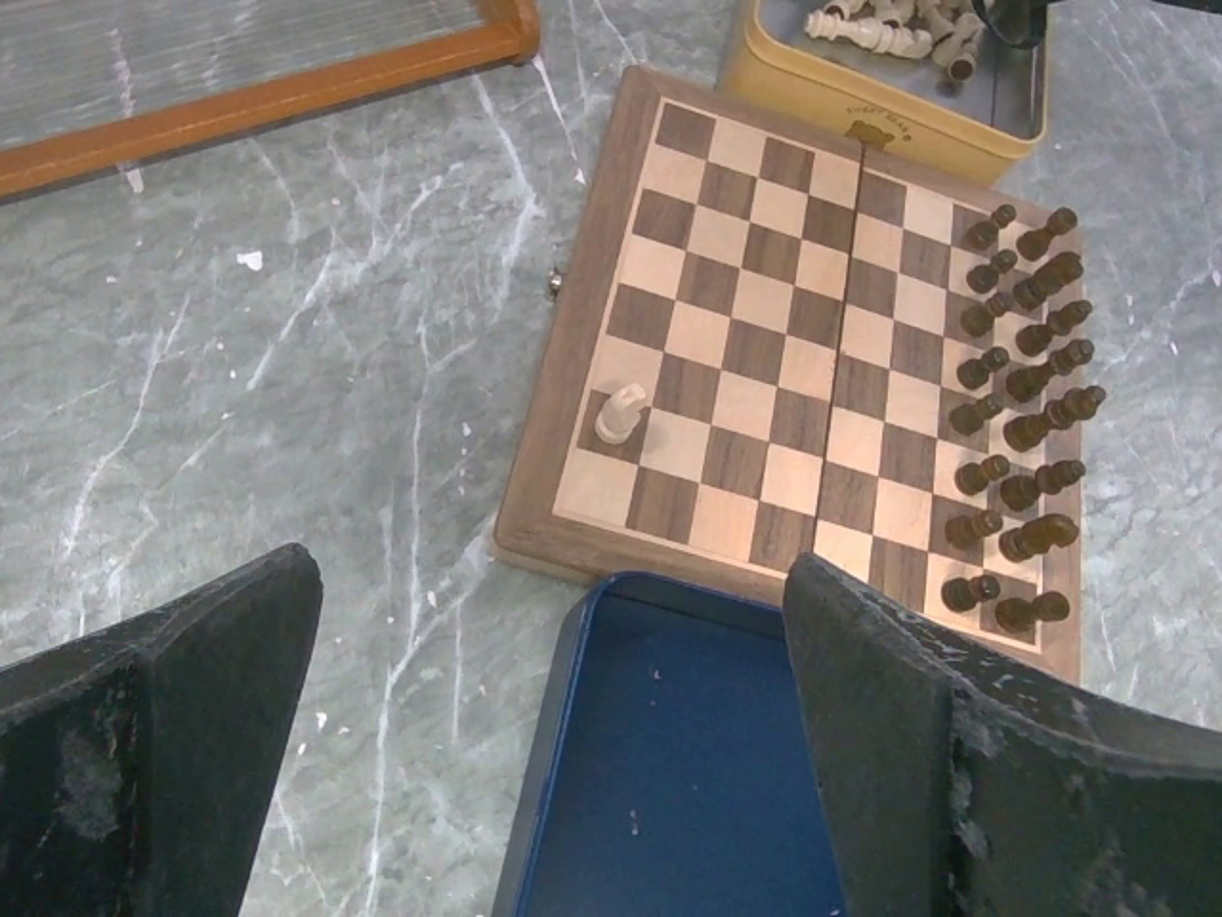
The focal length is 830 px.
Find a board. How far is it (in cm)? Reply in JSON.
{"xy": [766, 295], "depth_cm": 42.7}
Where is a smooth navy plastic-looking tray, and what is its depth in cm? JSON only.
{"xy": [671, 822], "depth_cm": 35.4}
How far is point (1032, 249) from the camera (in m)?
0.470
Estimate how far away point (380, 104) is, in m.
0.450
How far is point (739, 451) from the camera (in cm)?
39.4
